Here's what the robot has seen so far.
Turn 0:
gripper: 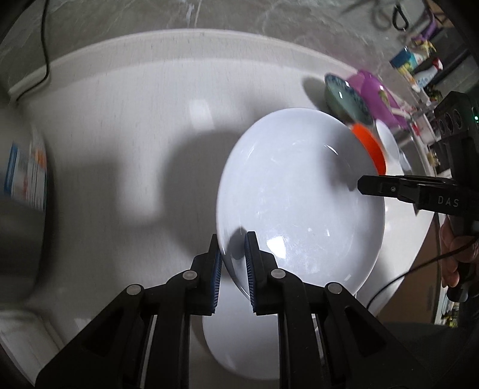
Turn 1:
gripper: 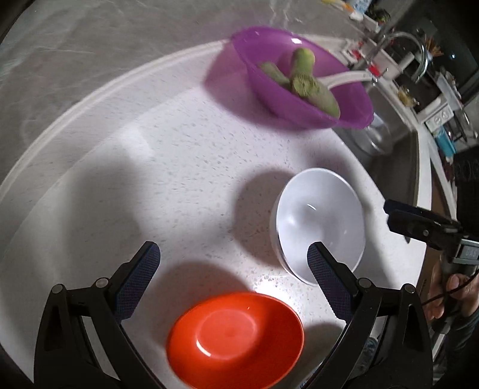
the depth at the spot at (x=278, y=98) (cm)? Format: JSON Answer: {"result_cm": 18.3}
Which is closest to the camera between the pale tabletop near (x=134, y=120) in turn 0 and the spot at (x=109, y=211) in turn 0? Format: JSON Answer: {"result": "spot at (x=109, y=211) in turn 0"}
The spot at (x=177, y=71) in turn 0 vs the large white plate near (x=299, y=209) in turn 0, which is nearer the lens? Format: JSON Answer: {"result": "large white plate near (x=299, y=209) in turn 0"}
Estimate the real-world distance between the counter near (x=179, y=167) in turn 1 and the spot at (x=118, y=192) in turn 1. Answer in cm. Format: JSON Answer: {"result_cm": 7.4}
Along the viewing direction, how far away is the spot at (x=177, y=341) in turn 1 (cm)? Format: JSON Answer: {"result_cm": 11.4}
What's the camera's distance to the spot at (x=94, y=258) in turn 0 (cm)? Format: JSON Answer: {"result_cm": 17.0}
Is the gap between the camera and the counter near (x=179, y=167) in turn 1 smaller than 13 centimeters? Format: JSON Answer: {"result": false}
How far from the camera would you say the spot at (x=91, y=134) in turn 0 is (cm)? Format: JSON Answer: {"result_cm": 20.7}
